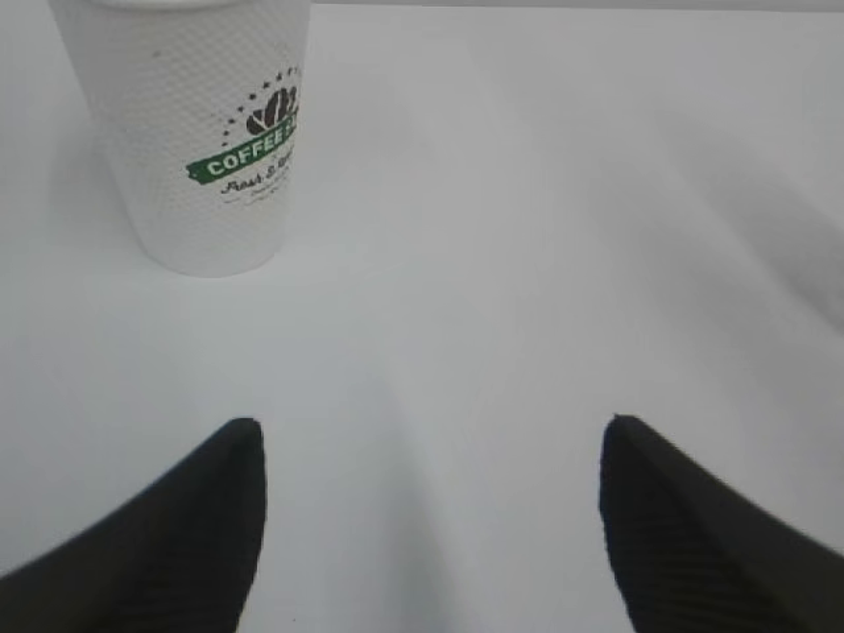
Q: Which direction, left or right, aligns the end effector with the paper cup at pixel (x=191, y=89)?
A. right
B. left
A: B
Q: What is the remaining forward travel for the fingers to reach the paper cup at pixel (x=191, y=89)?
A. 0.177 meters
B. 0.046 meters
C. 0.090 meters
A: C
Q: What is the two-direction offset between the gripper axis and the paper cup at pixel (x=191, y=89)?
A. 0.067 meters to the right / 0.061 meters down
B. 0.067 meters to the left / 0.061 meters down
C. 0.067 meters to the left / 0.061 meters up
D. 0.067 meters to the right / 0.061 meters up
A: C
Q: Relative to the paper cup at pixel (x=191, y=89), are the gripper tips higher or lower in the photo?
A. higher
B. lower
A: B
